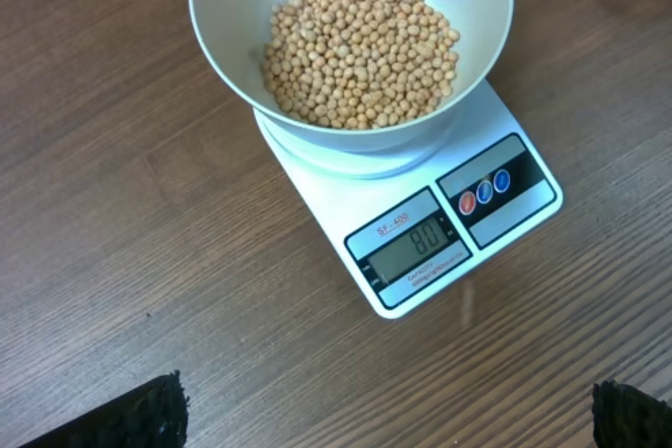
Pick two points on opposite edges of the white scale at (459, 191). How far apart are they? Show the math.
Physical size ≈ 15.0 cm
Edges: (318, 219), (503, 102)
Size in pixels = √((503 − 318)² + (219 − 102)²) = 219 px
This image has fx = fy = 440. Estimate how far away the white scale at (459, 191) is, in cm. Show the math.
Distance = focal length × physical size / size in pixels = 440 × 15.0 / 219 = 30.1 cm
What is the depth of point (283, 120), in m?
0.210
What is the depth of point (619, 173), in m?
0.327
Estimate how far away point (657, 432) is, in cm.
7.8
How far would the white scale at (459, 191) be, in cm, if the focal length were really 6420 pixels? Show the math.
Distance = focal length × physical size / size in pixels = 6420 × 15.0 / 219 = 439.7 cm
